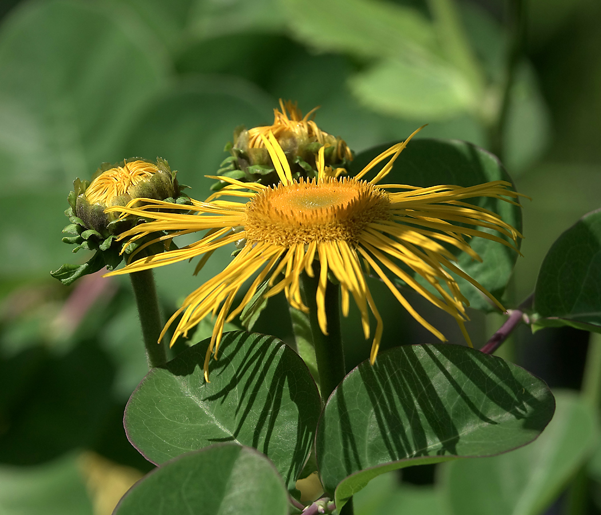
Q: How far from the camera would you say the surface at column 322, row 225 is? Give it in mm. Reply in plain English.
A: The distance between the camera and the surface at column 322, row 225 comes out to 169 millimeters.
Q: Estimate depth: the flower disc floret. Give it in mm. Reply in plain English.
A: Relative to the camera, the flower disc floret sits at a depth of 168 millimeters.
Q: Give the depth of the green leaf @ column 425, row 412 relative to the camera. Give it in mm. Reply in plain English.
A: The distance between the lens and the green leaf @ column 425, row 412 is 154 millimeters.
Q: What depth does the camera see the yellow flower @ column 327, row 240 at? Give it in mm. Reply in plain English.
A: The yellow flower @ column 327, row 240 appears at a camera distance of 168 millimeters.
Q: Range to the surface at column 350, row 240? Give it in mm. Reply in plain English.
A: The depth at the surface at column 350, row 240 is 169 millimeters.
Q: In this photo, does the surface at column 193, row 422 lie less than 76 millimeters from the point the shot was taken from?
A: No
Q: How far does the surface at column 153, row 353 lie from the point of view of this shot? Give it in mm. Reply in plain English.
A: Measured from the camera, the surface at column 153, row 353 is 169 millimeters away.
